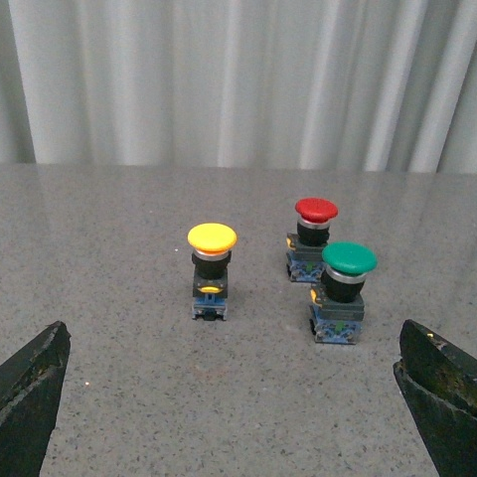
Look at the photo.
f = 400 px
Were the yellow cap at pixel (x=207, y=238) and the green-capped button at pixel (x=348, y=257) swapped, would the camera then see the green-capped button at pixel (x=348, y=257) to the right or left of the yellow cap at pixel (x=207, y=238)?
left
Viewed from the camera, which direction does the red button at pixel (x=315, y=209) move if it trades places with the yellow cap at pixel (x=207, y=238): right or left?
left
